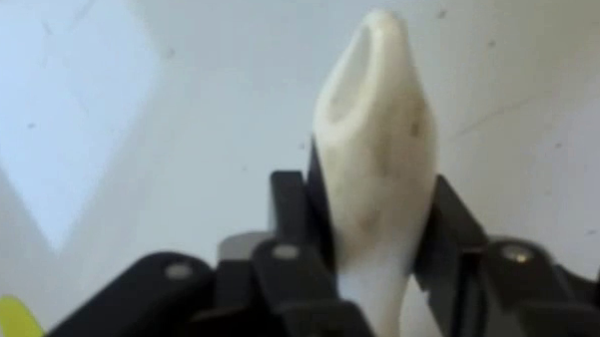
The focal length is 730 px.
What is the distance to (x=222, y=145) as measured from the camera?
22.1cm

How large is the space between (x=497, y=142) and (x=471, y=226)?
71 millimetres

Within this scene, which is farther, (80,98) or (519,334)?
(80,98)

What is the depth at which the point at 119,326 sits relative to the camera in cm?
10.4

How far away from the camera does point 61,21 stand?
0.668 feet

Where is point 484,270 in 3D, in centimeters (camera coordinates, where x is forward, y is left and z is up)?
(12.9, -3.1, -1.7)

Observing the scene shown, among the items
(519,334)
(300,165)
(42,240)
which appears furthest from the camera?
(42,240)

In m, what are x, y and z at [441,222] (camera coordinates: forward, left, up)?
(0.151, -0.028, -0.011)

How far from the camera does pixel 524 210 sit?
222 mm

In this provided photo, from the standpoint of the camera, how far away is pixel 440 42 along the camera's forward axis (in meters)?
0.196

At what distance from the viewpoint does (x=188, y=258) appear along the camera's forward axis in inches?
4.82

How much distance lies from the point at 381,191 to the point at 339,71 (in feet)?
0.091

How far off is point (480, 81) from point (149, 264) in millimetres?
116

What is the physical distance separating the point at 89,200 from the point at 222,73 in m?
0.069

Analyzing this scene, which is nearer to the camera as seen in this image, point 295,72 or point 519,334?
point 519,334

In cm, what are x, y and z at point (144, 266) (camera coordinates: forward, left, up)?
(11.9, 2.6, -1.6)

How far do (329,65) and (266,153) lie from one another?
1.38 inches

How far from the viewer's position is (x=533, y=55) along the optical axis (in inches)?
7.70

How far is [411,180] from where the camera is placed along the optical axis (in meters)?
0.155

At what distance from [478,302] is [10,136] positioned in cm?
16.0

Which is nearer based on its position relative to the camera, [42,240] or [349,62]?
[349,62]

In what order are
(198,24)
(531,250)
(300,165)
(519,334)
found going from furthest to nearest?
(300,165), (198,24), (531,250), (519,334)

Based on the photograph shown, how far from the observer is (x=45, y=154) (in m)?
0.231
